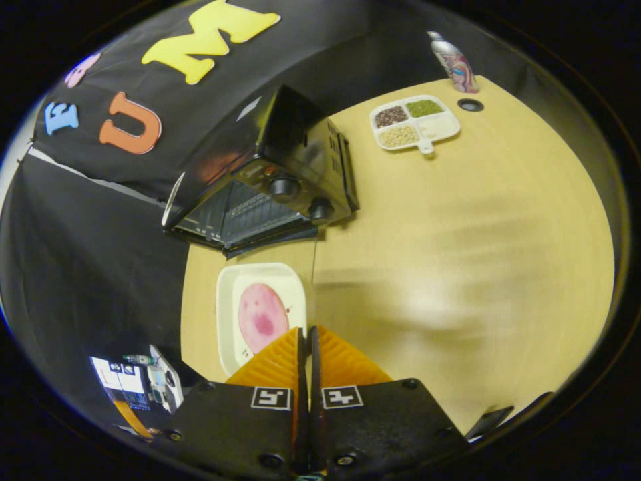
Distance from camera to the point at (254, 333): does it exceed 40 centimeters?
Answer:
No
Can you tell if the point at (177, 270) is closer to the camera than the point at (473, 298)?
Answer:
No
Tell me the distance from the viewpoint to the point at (152, 126). (Unit: centimetres)
Answer:
About 45.2 centimeters
the point at (154, 197) further than 50 centimeters from cam
Answer:
Yes
Does the point at (157, 355) fall at a range of less than 50 centimeters from the camera?
Answer:
No
How far does the camera sit from the point at (453, 121) (centimetres)?
Answer:
About 25.8 centimeters
Taking depth into account, what's the distance between the point at (254, 333) and the point at (453, 121) (centimetres)?
Answer:
About 44.4 centimeters
